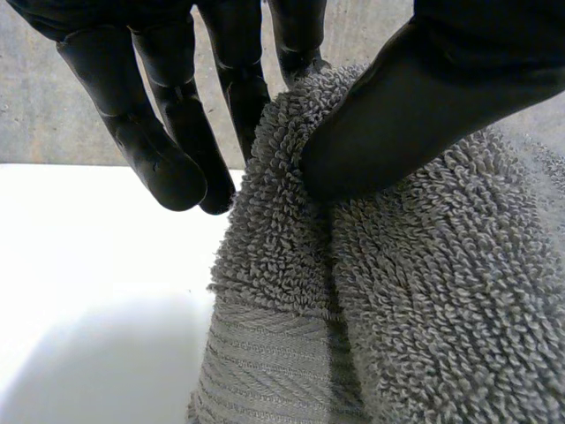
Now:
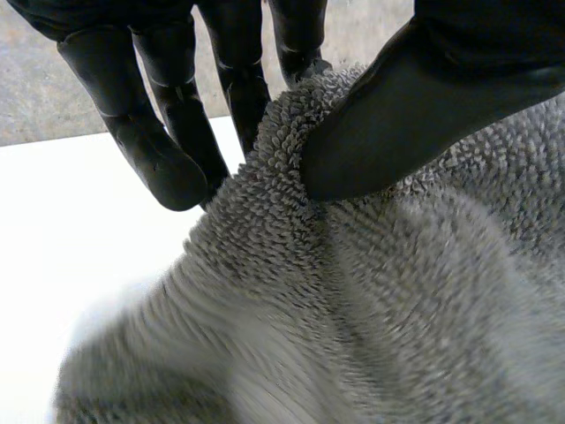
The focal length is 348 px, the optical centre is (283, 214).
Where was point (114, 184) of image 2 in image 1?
[204, 218]
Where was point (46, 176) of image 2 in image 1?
[146, 199]
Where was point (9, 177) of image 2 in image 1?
[116, 195]
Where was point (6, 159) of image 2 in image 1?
[115, 178]
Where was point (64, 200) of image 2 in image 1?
[161, 225]
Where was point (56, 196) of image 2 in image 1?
[154, 219]
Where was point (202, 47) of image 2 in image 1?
hidden
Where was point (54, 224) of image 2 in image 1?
[150, 245]
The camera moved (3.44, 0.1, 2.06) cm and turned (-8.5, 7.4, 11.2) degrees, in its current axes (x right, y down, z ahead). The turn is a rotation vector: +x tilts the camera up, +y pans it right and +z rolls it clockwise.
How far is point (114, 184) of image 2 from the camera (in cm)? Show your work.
In image 1: (204, 218)
Lens distortion: small
With the camera's turn undone = (204, 218) rotated by (8.5, -7.4, -11.2) degrees = (152, 186)
Shift in x = 152 - 114 = 38 px
Pixels from centre = 152 - 283 = -131 px
Depth = (focal length * move right - pixels from centre * move ahead) / shift = (348 * 3.44 - (-131) * 2.06) / 38 = (1197.12 - (-269.86)) / 38 = 1466.98 / 38 = 38.6 cm
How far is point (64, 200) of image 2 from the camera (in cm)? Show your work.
In image 1: (161, 225)
Lens distortion: small
With the camera's turn undone = (161, 225) rotated by (8.5, -7.4, -11.2) degrees = (108, 202)
Shift in x = 108 - 64 = 44 px
Pixels from centre = 108 - 283 = -175 px
Depth = (focal length * move right - pixels from centre * move ahead) / shift = (348 * 3.44 - (-175) * 2.06) / 44 = (1197.12 - (-360.5)) / 44 = 1557.62 / 44 = 35.4 cm
